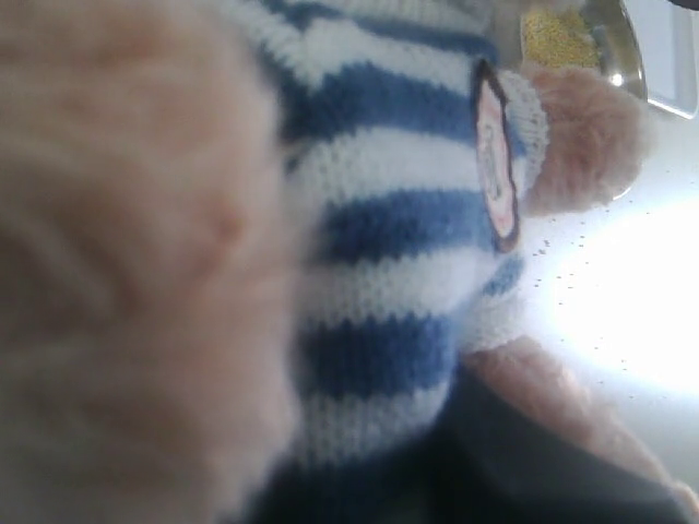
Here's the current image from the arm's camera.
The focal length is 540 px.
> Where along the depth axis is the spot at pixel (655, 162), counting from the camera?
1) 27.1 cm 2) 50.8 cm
2)
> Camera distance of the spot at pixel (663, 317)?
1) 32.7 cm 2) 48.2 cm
2)
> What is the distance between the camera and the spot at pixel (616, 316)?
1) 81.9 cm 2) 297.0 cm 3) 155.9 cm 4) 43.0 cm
4)
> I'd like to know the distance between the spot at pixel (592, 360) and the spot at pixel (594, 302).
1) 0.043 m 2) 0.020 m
1)
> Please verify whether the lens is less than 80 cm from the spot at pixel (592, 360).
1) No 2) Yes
2)
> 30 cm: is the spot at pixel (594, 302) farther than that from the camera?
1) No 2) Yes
2)
